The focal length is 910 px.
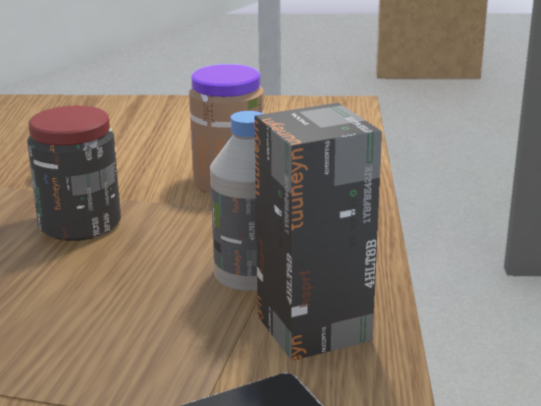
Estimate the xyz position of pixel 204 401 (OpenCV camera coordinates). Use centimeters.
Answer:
(-4.9, 14.6, 66.9)

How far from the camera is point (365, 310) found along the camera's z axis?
73.7 centimetres

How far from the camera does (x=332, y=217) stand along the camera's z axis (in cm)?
68.8

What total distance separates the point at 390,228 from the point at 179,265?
0.740ft

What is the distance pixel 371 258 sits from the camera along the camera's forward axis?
28.27 inches

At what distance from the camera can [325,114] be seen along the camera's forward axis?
707 mm

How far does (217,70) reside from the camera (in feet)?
3.277

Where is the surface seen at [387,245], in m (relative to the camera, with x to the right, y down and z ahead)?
(0.116, 0.042, 0.906)

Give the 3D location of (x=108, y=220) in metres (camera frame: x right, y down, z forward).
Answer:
(-0.165, 0.018, 0.920)

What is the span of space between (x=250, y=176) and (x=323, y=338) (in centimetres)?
15.3

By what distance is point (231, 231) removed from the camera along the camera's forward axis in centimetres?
80.4

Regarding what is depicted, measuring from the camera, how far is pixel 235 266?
0.818 m

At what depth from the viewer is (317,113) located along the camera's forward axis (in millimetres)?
709

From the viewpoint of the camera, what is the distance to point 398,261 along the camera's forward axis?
34.51 inches
